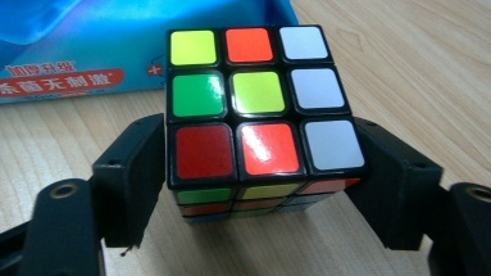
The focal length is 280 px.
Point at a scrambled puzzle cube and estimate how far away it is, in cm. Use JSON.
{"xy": [259, 105], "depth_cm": 7.4}
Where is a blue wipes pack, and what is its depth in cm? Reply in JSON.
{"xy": [80, 31], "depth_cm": 10.2}
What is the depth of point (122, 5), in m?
0.10
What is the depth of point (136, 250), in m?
0.11
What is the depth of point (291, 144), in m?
0.07
